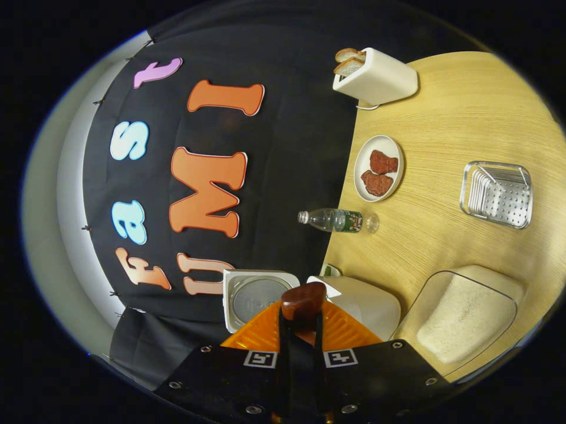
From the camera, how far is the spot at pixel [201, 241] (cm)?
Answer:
74.4 cm
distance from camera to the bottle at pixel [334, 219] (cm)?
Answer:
43.1 cm
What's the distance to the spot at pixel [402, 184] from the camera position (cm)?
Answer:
38.2 cm
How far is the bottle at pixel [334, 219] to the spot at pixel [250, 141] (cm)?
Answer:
45.0 cm
